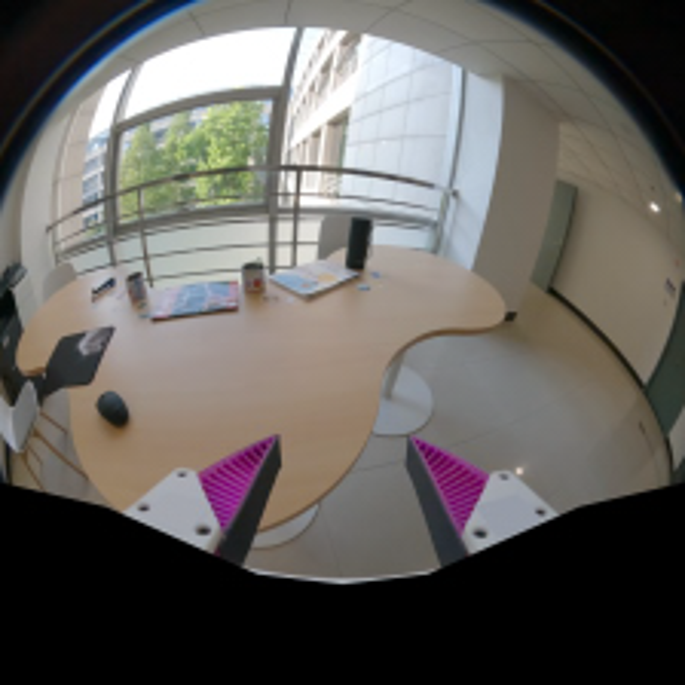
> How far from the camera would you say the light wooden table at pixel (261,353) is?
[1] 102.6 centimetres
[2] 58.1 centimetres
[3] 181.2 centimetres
[2] 58.1 centimetres
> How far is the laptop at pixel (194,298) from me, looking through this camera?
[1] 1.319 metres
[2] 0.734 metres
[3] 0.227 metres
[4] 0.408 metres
[2] 0.734 metres
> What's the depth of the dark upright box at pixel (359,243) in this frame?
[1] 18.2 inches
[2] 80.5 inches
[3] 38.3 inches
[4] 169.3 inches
[3] 38.3 inches
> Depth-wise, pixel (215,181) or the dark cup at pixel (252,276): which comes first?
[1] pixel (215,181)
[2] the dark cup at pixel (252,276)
[2] the dark cup at pixel (252,276)
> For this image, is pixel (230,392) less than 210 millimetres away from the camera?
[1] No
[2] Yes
[1] No
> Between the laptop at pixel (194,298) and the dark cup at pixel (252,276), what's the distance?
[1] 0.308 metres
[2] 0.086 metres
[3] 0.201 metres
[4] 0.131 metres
[3] 0.201 metres
